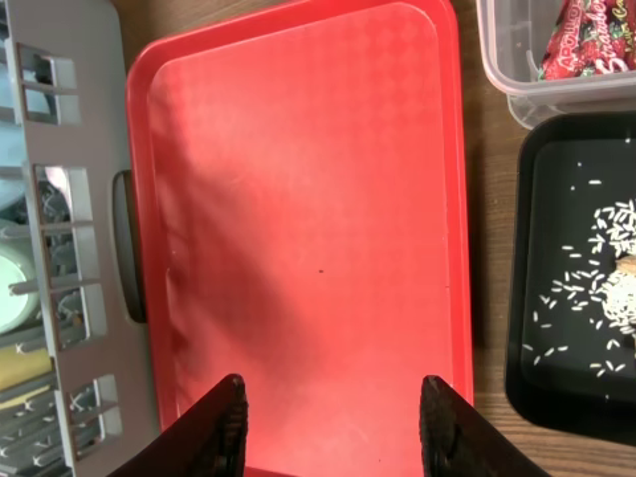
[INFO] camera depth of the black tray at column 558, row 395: 0.286 m.
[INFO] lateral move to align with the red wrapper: Right by 0.147 m.
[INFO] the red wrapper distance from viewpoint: 0.240 m.
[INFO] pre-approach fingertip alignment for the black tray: Right by 0.151 m, down by 0.144 m.
